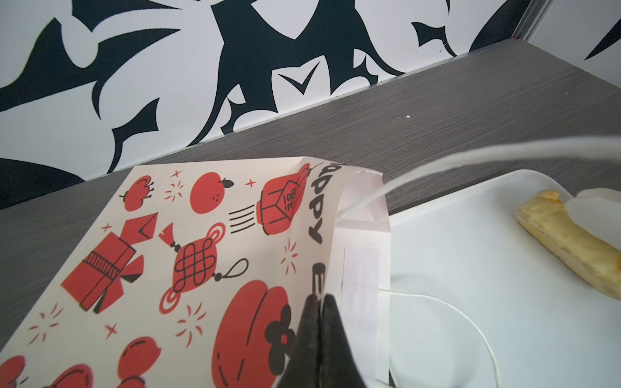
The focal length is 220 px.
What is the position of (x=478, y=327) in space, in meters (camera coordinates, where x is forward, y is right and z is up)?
(0.226, 0.168, -0.139)

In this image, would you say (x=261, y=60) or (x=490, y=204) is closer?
(x=490, y=204)

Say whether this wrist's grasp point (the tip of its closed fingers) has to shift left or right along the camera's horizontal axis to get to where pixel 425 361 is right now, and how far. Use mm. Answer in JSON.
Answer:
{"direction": "right", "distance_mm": 108}

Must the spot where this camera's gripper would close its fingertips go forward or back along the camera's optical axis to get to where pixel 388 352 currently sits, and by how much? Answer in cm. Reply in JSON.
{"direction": "forward", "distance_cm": 12.2}

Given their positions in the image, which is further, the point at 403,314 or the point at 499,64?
the point at 499,64

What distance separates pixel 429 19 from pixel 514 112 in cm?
24.0

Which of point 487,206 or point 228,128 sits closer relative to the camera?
point 487,206

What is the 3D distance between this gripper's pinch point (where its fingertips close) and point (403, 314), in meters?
0.191

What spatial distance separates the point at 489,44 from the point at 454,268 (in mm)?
593

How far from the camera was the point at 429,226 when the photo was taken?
0.946ft

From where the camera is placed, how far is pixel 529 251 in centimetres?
26.2

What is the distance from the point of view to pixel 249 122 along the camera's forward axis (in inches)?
17.76

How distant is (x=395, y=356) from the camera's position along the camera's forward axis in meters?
0.219

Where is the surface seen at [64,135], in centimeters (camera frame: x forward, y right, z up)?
(34.4, -40.5, 7.6)

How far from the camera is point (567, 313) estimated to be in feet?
0.745

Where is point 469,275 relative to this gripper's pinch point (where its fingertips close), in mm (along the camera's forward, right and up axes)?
(159, 179, -48)

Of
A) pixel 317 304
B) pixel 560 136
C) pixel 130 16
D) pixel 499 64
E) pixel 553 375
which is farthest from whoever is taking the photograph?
pixel 499 64

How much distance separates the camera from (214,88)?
38.1cm

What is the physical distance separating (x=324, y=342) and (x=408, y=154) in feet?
1.116

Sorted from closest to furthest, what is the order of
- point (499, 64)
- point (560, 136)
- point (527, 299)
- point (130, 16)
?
point (527, 299)
point (130, 16)
point (560, 136)
point (499, 64)

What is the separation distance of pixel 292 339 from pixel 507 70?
0.625 metres

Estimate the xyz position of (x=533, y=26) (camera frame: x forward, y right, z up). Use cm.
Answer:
(53.2, 53.3, 36.9)

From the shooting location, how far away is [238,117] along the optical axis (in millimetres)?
434

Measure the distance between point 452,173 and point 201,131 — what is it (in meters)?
0.455

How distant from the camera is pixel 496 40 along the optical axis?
555mm

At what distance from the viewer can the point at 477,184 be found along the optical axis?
30.6cm

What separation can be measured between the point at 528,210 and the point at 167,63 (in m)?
0.530
